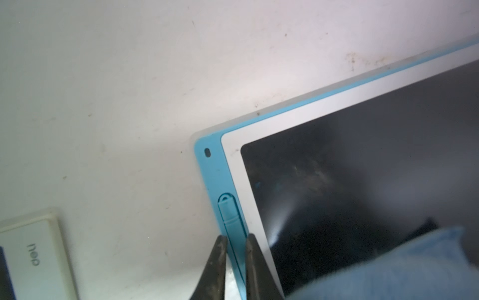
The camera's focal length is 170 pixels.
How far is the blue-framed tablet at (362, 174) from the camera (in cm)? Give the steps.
Physical size ≈ 9.4 cm
Edges: (332, 85), (388, 249)
Size in the image = sqrt((388 - 332)^2 + (249 - 85)^2) = 173 px
Distance from the camera = focal length * physical size / size in the image = 170 * 9.4 / 173 = 9.2 cm
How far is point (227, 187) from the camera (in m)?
0.090
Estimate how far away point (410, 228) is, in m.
0.097
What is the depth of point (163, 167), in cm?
8.9
